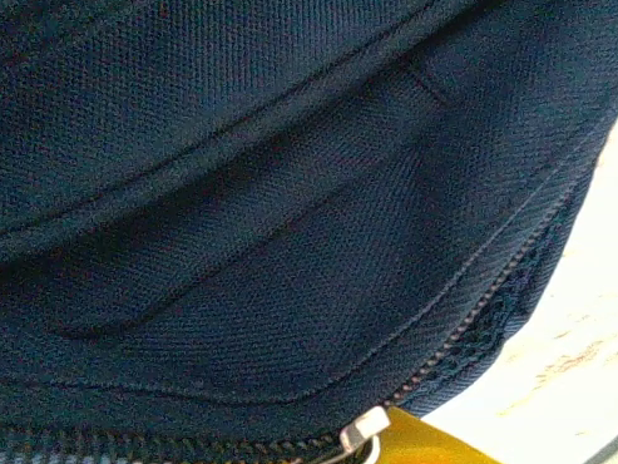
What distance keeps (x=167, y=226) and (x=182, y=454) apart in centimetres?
7.5

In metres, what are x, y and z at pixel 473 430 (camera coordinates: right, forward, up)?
(0.082, 0.239, -0.099)

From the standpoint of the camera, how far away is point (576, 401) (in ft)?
0.879

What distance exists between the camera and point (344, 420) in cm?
7.8

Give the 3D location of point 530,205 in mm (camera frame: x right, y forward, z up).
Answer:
(47, 103, 6)

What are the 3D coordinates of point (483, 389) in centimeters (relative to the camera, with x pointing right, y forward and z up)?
(8.5, 23.5, -7.7)

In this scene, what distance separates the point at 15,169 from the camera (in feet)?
0.387

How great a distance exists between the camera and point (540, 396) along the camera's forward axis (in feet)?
0.832

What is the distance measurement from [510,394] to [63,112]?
23.2 centimetres

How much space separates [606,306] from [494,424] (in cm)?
9.0

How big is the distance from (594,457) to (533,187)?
0.272 meters

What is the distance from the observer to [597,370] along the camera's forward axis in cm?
26.9

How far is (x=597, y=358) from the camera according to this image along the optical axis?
266mm

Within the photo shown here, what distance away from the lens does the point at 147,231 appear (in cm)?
13.0

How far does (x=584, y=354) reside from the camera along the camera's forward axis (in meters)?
0.261

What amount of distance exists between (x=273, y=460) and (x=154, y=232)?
77 mm

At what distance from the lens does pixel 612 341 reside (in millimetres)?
269
